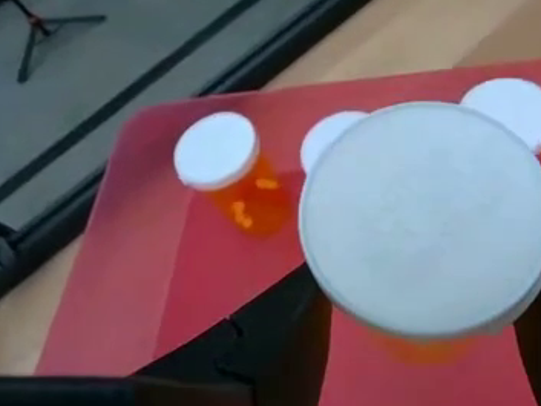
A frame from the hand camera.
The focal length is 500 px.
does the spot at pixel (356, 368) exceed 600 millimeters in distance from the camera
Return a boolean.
false
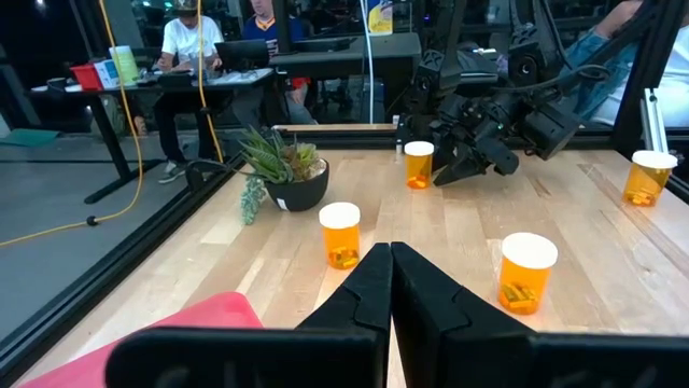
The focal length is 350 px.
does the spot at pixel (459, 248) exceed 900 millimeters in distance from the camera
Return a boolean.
false
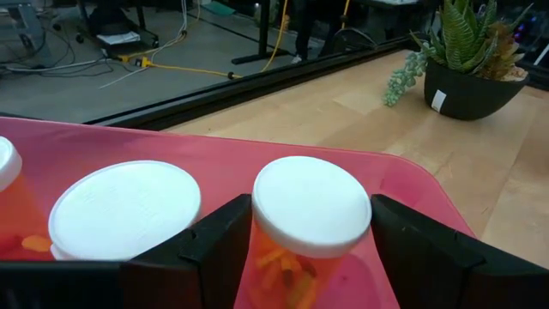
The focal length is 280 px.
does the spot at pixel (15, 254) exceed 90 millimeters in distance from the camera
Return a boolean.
true
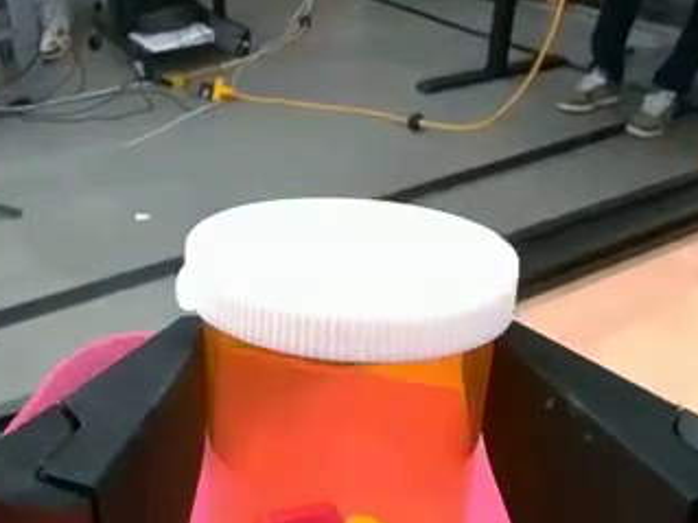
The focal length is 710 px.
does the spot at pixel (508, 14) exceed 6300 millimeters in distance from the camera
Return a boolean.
false
